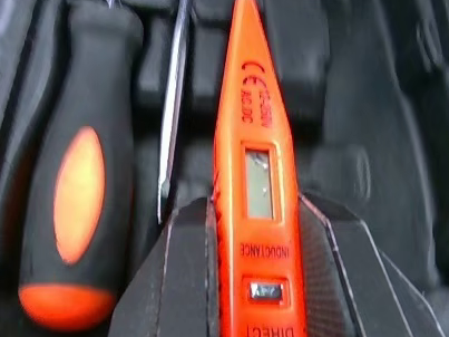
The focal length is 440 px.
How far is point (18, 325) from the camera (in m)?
0.108
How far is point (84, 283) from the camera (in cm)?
9.9
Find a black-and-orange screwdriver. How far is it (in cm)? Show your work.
Position in the image: (77, 227)
Edge pixels: (46, 133), (132, 144)
Apparent size = sqrt((132 - 46)**2 + (144 - 133)**2) = 87 px
Real size ~ 2.2 cm
Distance from the camera = focal length * real size / apparent size = 440 * 2.2 / 87 = 11.1 cm
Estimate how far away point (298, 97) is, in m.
0.129
